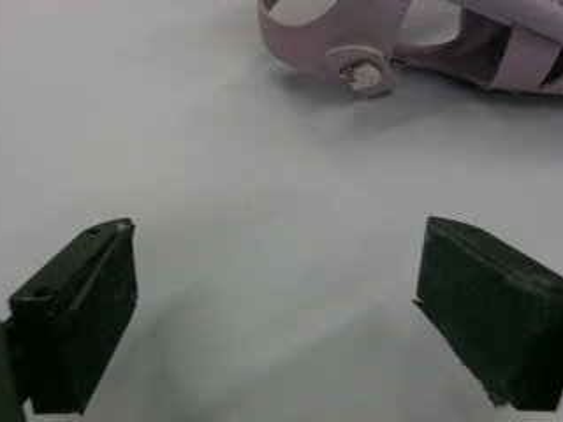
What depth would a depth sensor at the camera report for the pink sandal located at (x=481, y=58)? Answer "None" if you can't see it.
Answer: The pink sandal located at (x=481, y=58) sits about 0.17m away.
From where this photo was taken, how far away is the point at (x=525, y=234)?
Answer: 0.14m, roughly.
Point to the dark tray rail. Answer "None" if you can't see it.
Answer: None
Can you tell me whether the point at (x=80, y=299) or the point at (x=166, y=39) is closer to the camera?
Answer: The point at (x=80, y=299) sits closer.
